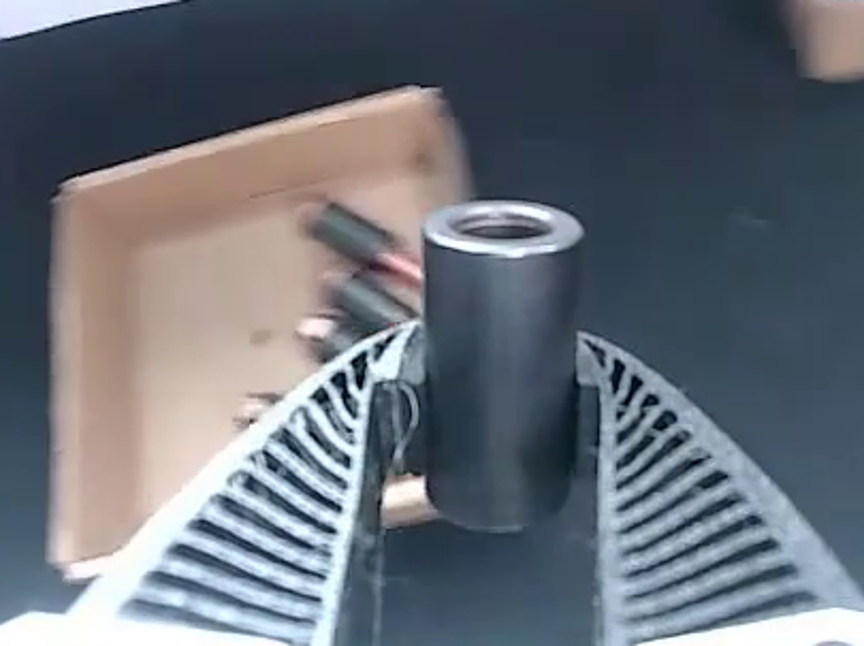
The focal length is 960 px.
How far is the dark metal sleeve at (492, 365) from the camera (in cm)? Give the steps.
Physical size ≈ 1.9 cm
Edge pixels: (425, 360), (575, 372)
Size in pixels = √((575 − 425)² + (372 − 360)²) = 150 px
Distance from the camera = focal length × physical size / size in pixels = 960 × 1.9 / 150 = 12.2 cm
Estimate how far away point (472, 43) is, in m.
0.45
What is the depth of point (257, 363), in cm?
39.2
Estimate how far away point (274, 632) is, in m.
0.09
